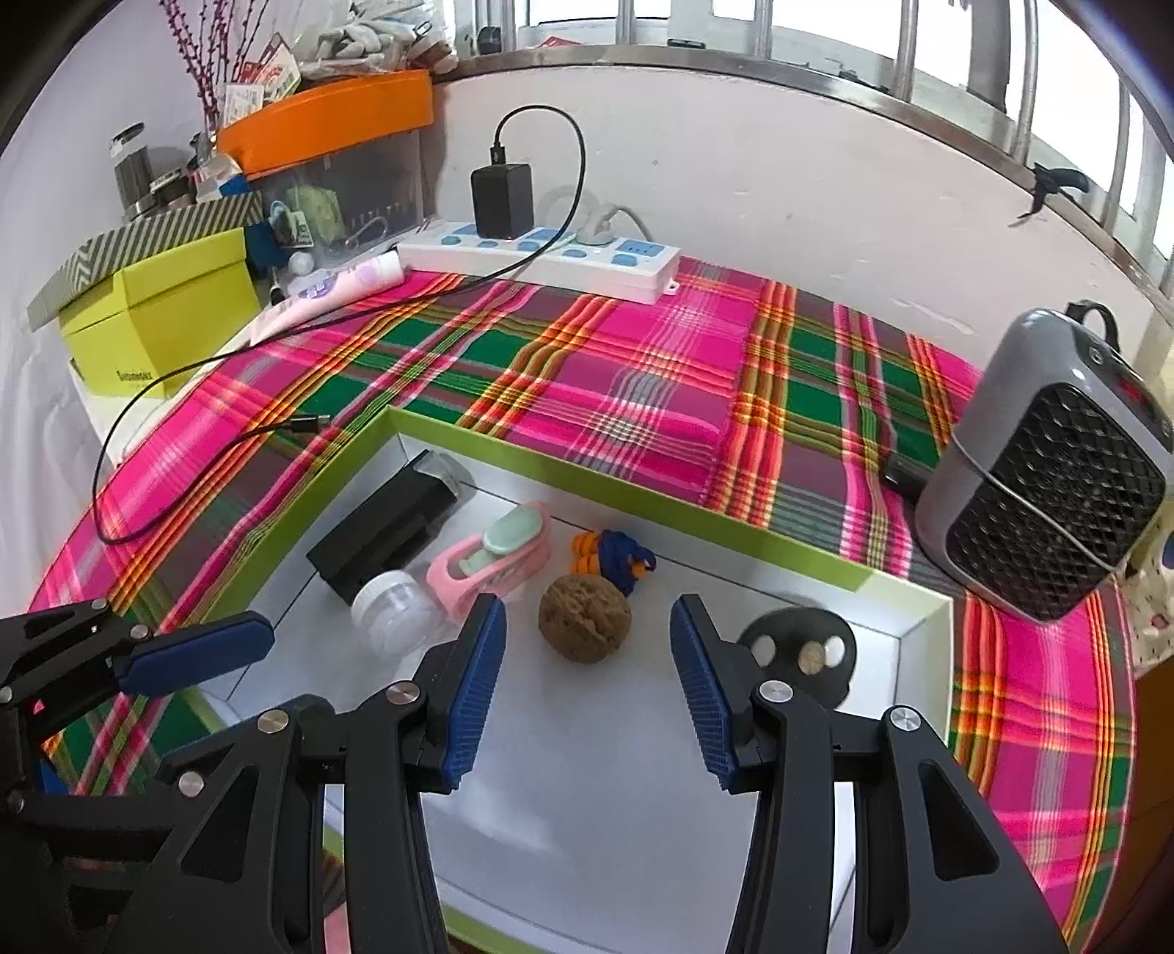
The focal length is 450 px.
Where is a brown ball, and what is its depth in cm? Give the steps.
Pixel: (585, 617)
Endpoints: (551, 584), (616, 649)
Apparent size = √((616 - 551)² + (649 - 584)²) = 92 px
Actual size ≈ 3.0 cm
Distance from the camera = focal length × actual size / apparent size = 450 × 3.0 / 92 = 14.7 cm
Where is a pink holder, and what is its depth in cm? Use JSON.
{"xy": [503, 574], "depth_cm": 15.4}
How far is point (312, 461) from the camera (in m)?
0.209
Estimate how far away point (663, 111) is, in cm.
32.4
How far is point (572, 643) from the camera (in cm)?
13.5
